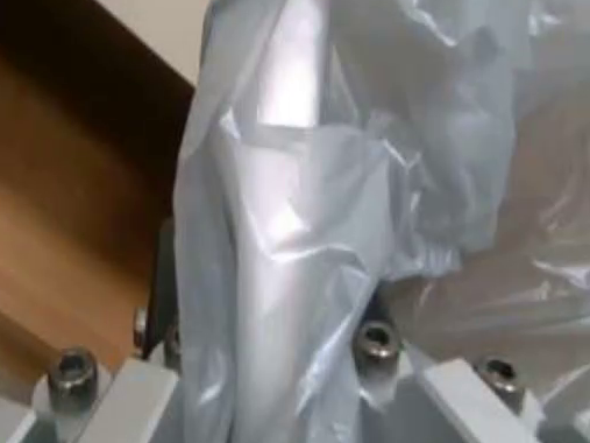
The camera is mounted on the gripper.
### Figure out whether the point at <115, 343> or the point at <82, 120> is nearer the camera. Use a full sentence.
Of the point at <115, 343> and the point at <82, 120>, the one nearer the lens is the point at <115, 343>.

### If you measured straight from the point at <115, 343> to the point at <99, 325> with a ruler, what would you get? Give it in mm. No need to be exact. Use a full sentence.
Between the point at <115, 343> and the point at <99, 325>, the distance is 17 mm.

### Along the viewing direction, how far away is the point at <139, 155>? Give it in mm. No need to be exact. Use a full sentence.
The point at <139, 155> sits 556 mm from the camera.

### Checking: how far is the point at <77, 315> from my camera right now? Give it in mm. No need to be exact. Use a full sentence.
The z-distance from the camera to the point at <77, 315> is 423 mm.

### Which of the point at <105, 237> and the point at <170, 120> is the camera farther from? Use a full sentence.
Comparing the point at <170, 120> and the point at <105, 237>, the more distant object is the point at <170, 120>.

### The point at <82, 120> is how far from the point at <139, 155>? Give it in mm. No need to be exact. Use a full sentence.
A straight line from the point at <139, 155> to the point at <82, 120> would be 63 mm long.

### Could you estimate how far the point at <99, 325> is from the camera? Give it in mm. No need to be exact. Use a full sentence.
The camera sees the point at <99, 325> at a depth of 433 mm.

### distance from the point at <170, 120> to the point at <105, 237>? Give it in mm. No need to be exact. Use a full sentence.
A string stretched from the point at <170, 120> to the point at <105, 237> would measure 171 mm.

